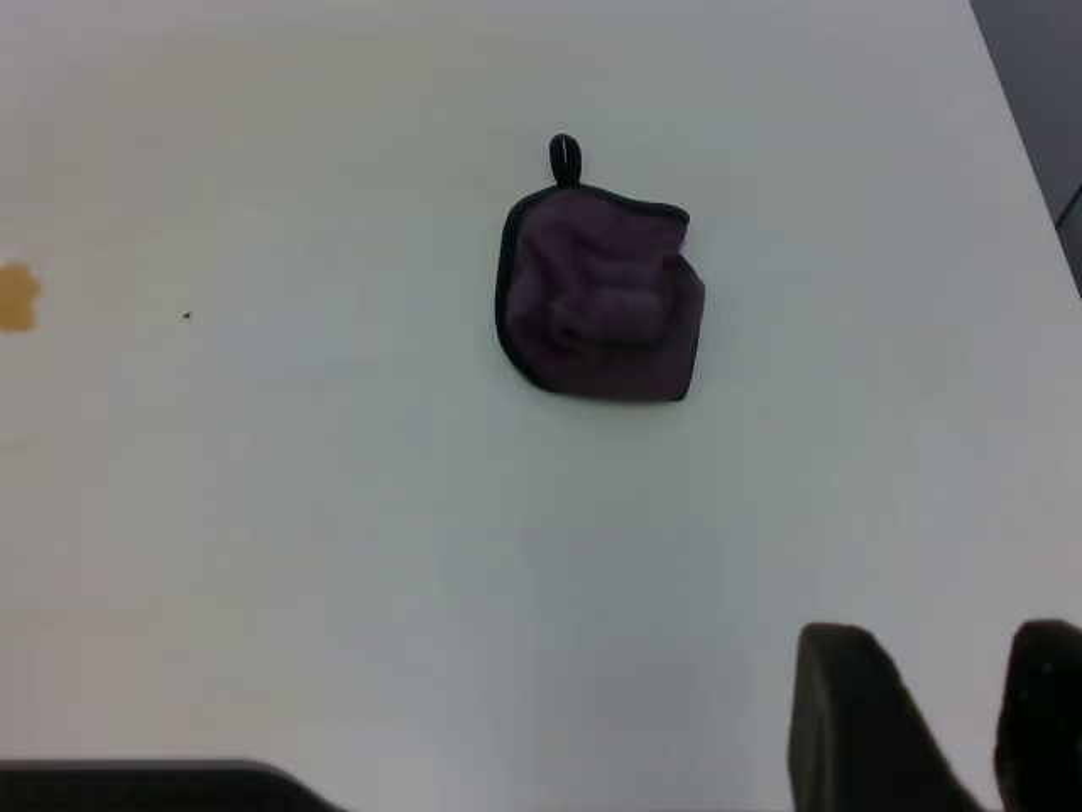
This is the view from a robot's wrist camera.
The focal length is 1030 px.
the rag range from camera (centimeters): 55.7
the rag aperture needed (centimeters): 11.7
